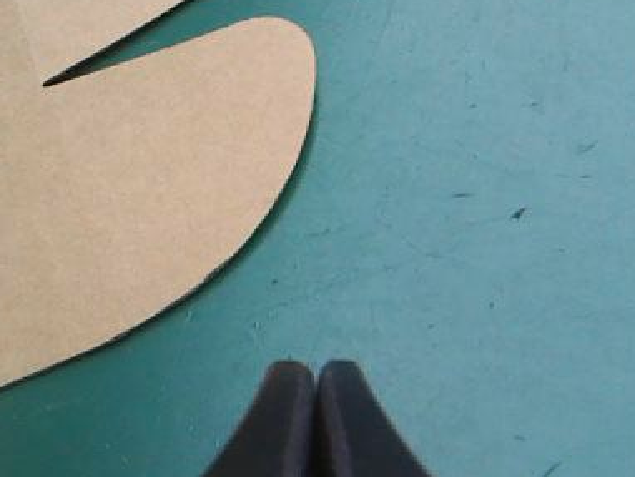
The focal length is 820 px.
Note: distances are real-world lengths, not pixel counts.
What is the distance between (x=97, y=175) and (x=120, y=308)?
50 mm

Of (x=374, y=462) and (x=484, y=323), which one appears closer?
(x=374, y=462)

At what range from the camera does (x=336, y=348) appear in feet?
0.827

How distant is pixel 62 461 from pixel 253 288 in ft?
0.247

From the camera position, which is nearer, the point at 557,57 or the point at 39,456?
the point at 39,456

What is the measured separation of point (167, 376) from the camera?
9.89 inches

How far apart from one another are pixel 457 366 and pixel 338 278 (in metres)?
0.046

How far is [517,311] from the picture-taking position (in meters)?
0.253

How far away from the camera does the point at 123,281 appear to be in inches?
10.42

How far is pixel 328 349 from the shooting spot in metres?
0.252

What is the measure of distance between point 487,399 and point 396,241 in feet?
0.185

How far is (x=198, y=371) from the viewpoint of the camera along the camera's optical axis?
251mm

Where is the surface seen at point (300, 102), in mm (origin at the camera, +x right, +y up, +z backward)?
(-6, 48, -289)

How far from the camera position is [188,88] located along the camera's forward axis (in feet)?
0.965

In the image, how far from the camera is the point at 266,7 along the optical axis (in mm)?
307

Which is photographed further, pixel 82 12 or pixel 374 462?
pixel 82 12

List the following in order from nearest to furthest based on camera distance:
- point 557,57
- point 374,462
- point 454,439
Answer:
point 374,462 → point 454,439 → point 557,57

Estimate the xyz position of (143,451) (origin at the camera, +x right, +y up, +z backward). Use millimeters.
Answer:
(-51, -62, -243)

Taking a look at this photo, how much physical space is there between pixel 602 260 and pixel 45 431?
0.581ft

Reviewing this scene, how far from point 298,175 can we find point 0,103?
0.114 metres

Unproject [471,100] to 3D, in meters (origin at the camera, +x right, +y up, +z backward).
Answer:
(0.053, 0.048, -0.285)

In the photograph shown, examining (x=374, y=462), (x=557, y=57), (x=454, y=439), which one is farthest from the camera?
(x=557, y=57)

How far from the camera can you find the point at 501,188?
27.0 centimetres
